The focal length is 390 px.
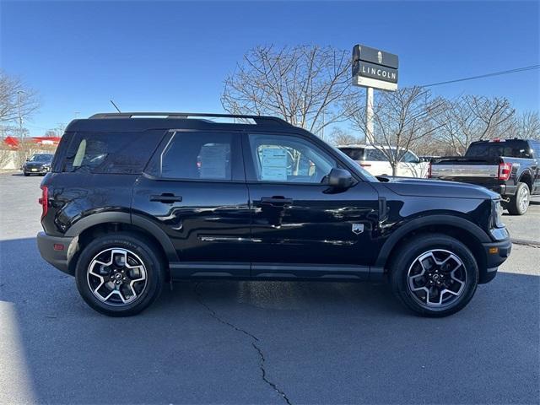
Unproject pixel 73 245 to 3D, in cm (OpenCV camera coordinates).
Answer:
(-189, 41, 372)

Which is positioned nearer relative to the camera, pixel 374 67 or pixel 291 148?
pixel 291 148

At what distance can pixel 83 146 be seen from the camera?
3.80 metres

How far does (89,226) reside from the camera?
145 inches

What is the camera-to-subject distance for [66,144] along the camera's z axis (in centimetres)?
379

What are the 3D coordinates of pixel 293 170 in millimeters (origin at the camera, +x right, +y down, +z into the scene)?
(230, -321, 3811)

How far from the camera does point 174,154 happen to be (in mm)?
3766

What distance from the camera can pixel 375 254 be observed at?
3697 millimetres

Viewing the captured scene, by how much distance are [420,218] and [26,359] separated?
140 inches

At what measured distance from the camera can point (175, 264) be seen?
3742mm

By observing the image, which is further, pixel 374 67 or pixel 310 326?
pixel 374 67

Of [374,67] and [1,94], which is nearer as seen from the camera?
[374,67]

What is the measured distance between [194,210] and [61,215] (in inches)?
51.2

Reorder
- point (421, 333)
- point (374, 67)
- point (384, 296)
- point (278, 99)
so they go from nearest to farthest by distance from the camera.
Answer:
1. point (421, 333)
2. point (384, 296)
3. point (278, 99)
4. point (374, 67)

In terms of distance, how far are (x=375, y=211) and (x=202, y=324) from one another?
1.94m

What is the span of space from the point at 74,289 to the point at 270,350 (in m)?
2.62

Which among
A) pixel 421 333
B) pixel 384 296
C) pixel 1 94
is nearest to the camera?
pixel 421 333

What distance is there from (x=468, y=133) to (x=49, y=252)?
1979 cm

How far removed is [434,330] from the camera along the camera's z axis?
3.52m

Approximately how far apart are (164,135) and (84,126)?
80 centimetres

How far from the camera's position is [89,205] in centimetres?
367

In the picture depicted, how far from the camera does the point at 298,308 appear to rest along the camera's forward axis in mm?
3988

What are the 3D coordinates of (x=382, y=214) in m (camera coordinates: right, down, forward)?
(1.07, 0.12, 3.66)
